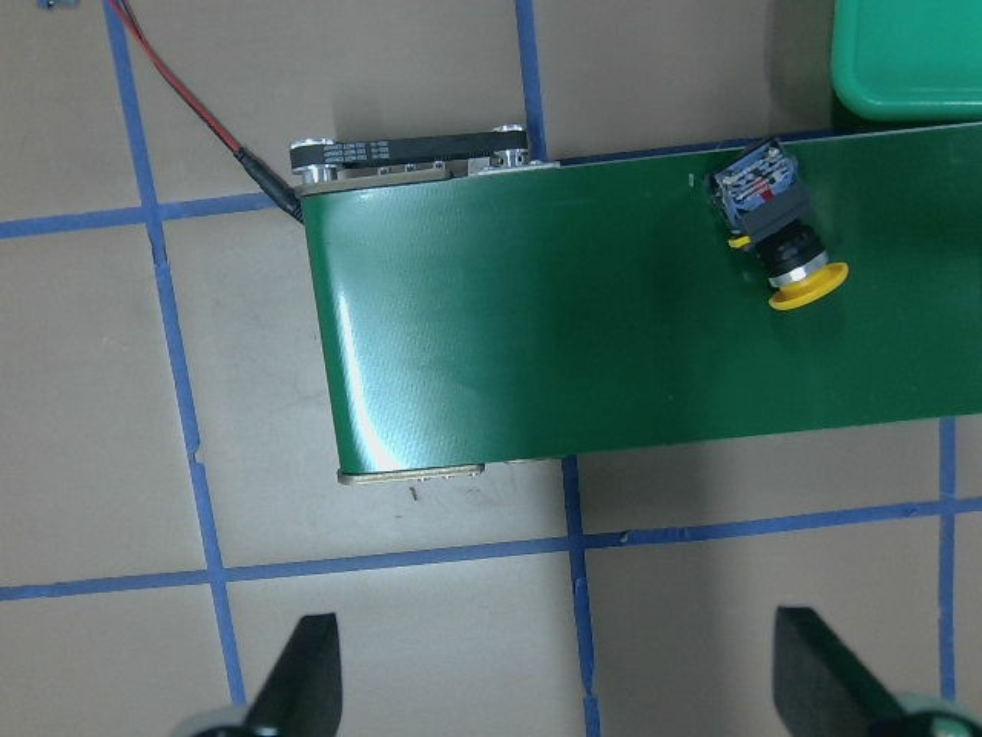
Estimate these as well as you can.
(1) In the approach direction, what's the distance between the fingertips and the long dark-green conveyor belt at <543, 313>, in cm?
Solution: 21.7
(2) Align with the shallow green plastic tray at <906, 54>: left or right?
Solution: right
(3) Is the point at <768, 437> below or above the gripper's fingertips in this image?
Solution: Above.
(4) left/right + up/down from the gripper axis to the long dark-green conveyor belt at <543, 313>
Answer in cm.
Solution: 1.1 to the right, 6.3 up
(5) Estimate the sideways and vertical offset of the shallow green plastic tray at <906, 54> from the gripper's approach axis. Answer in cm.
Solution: 22.2 to the right, 21.1 up
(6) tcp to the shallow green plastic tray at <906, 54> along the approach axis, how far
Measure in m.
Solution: 0.275
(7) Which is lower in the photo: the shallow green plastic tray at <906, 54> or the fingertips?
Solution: The fingertips.
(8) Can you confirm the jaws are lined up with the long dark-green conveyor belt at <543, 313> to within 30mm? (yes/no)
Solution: No.
